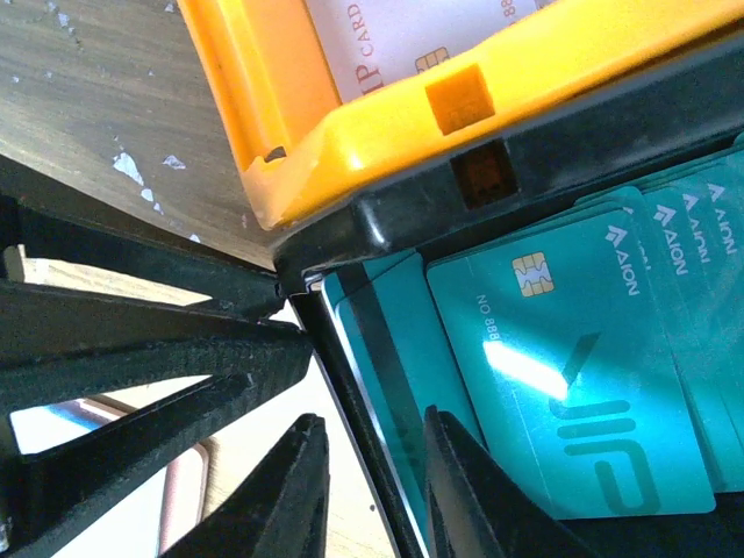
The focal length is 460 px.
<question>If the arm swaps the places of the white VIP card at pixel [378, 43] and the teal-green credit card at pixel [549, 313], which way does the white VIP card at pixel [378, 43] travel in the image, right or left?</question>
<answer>Right.</answer>
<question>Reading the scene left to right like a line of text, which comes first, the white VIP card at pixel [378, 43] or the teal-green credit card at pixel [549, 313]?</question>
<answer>The white VIP card.</answer>
